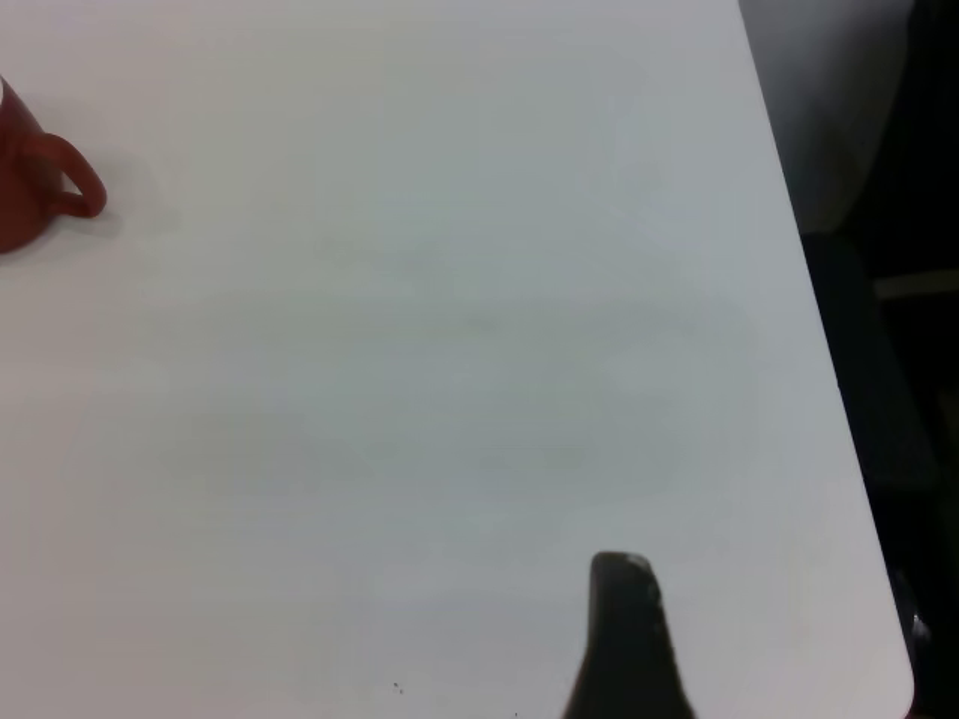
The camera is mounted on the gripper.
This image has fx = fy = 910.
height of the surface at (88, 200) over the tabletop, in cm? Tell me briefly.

Its height is 3.4 centimeters.

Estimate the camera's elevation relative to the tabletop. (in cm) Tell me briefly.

The camera is at 46.9 centimeters.

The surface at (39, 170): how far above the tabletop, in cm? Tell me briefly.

Its height is 5.5 centimeters.

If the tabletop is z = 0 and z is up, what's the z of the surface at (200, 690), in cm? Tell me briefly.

Its height is 0.0 centimeters.

